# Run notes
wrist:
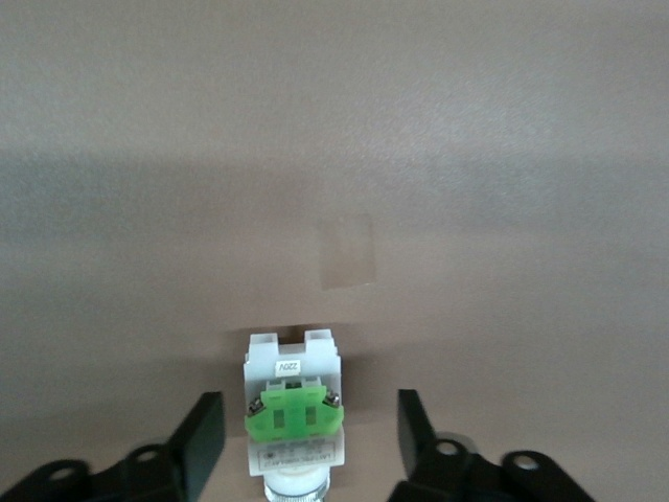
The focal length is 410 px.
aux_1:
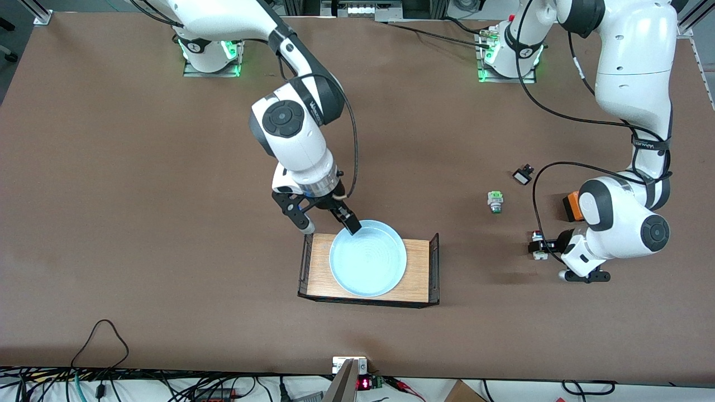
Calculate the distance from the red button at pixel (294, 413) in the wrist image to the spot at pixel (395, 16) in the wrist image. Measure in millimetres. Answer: approx. 156 mm
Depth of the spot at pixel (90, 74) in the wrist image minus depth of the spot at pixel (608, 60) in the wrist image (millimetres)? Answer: approx. -30 mm
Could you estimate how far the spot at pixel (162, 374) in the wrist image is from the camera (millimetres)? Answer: approx. 167 mm
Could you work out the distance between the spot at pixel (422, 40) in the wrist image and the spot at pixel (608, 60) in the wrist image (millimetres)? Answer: approx. 84 mm
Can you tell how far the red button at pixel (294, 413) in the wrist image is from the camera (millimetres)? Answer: approx. 153 mm
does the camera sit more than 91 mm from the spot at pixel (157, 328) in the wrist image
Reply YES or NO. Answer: YES
